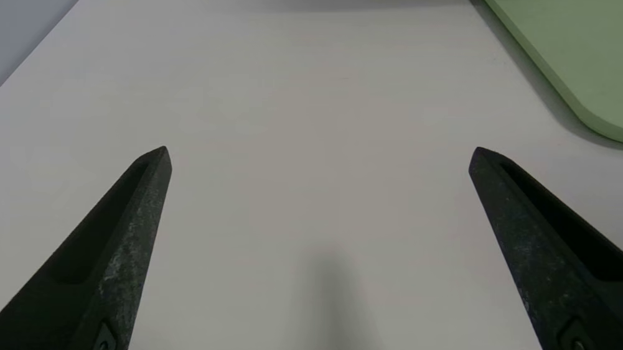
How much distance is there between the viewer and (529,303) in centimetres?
9.4

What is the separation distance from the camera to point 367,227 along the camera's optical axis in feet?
0.721

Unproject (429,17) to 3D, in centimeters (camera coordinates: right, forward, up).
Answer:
(11.1, 38.5, 14.9)

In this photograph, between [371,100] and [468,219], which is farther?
[371,100]

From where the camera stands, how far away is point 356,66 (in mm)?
328

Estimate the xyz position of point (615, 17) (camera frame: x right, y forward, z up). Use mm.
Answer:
(276, 379, 144)

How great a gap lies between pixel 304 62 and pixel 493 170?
0.813 ft

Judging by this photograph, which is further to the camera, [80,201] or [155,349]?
[80,201]

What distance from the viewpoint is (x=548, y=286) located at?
8.6cm

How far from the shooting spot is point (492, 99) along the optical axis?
298 mm

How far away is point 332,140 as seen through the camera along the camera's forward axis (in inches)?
10.52

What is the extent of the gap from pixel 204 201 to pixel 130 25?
0.251 meters

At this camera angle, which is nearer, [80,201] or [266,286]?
[266,286]

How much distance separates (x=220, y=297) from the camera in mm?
191

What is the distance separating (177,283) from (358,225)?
9.9 centimetres

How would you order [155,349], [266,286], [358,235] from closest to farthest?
[155,349] < [266,286] < [358,235]

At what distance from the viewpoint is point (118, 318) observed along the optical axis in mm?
77

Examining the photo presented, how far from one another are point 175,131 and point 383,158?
14.2 cm

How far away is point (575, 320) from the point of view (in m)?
0.078

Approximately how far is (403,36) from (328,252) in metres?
0.234

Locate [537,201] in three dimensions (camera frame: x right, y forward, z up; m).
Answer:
(0.053, 0.099, -0.006)

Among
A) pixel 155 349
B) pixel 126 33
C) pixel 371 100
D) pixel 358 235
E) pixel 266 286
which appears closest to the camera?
pixel 155 349
